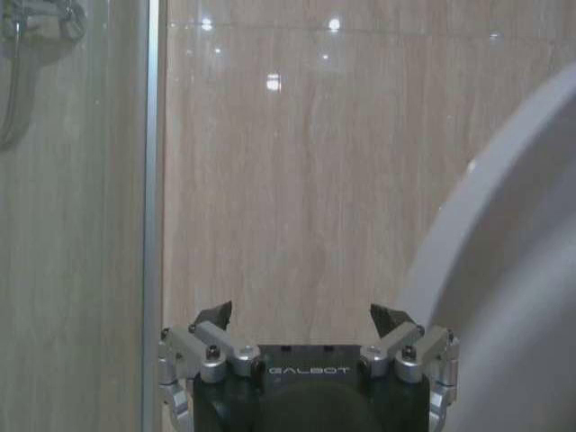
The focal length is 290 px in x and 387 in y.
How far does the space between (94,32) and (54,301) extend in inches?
18.88

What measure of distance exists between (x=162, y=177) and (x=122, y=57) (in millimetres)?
233

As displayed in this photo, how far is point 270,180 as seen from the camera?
0.728 meters

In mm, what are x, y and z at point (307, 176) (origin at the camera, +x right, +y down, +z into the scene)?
(43, -85, 728)

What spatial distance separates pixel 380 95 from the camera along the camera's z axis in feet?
2.427

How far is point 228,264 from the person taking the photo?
2.361 ft

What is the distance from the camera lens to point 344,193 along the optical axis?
72.5 centimetres

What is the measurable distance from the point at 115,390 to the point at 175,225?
0.963 feet

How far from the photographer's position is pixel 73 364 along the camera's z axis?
62.6 centimetres

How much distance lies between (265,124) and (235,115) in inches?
3.01

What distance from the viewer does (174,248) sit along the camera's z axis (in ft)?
2.369

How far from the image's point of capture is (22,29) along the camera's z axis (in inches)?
26.35

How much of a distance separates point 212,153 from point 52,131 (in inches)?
14.73

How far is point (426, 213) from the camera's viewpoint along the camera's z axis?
0.722 m

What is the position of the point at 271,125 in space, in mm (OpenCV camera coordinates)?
(-46, -182, 736)

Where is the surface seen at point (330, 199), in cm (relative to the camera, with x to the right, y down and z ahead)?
(10.0, -4.3, 72.5)

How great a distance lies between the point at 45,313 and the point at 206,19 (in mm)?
650

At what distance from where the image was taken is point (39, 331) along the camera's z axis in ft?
2.223
